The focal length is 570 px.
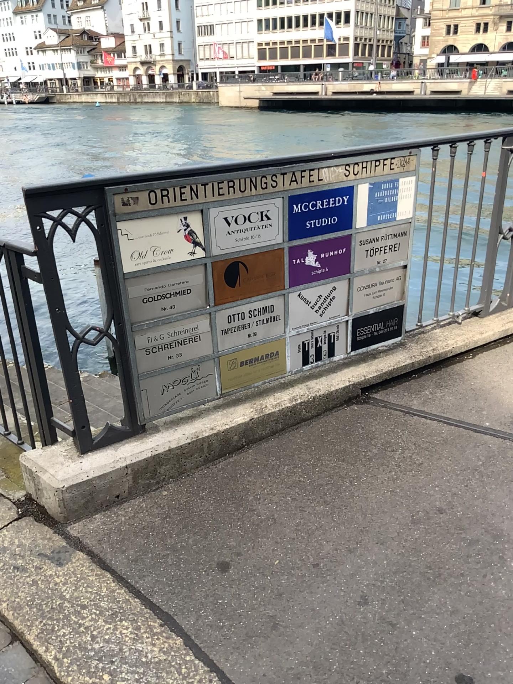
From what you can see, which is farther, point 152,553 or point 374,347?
point 374,347

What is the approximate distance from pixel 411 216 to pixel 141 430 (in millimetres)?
1540

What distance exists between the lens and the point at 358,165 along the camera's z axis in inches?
93.8

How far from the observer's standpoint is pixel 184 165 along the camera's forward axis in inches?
80.7

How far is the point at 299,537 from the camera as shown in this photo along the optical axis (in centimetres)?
197

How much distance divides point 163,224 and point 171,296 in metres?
0.28

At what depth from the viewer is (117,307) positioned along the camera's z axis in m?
2.06

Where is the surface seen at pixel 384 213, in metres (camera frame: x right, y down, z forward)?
(0.58, -0.54, 2.54)

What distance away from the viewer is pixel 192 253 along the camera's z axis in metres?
2.12

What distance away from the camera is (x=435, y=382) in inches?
111

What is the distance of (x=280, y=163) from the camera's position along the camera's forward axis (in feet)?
7.22

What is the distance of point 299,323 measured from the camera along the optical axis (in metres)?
2.50

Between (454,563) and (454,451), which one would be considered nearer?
(454,563)

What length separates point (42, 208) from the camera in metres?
1.85

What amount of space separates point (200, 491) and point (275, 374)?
2.02 ft

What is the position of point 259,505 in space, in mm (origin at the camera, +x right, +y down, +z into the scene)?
(14, 639, 2129)

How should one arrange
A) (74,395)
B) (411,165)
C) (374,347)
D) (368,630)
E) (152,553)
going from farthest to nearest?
1. (374,347)
2. (411,165)
3. (74,395)
4. (152,553)
5. (368,630)

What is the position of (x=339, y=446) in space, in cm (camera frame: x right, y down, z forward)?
(36, 47, 241)

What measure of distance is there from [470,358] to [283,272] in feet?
4.19

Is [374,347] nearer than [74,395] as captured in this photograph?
No

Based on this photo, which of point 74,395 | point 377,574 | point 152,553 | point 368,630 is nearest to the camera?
point 368,630

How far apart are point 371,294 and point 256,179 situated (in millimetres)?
855

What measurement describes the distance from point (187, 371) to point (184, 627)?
94 cm
